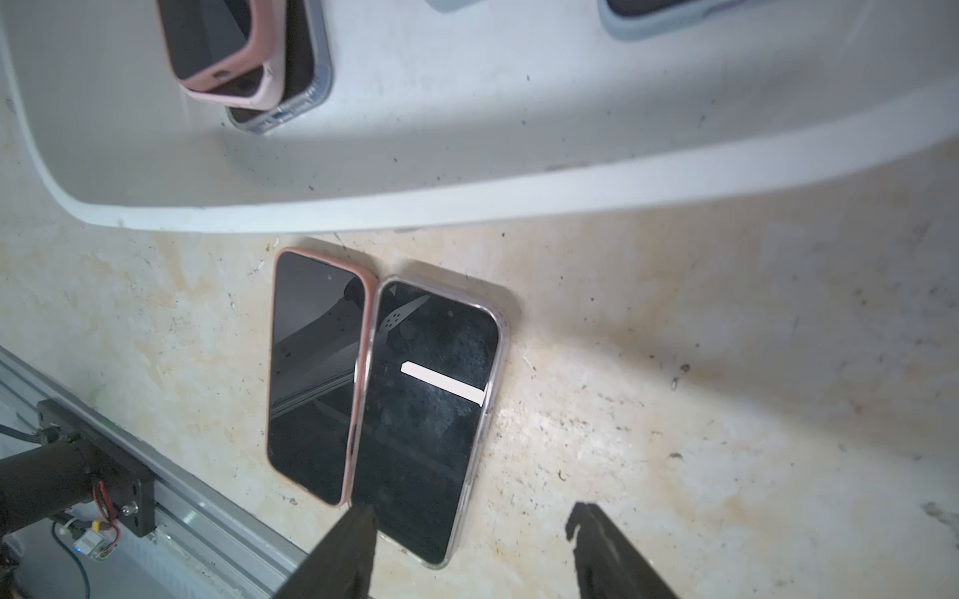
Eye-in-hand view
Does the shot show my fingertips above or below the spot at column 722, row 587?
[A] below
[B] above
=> B
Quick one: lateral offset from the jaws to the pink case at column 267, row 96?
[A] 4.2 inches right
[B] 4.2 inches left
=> B
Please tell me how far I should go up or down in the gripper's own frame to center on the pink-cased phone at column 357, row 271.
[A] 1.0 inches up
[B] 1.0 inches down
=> A
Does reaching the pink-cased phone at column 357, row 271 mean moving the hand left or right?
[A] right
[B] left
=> B
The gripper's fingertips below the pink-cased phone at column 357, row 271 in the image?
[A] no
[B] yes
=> B
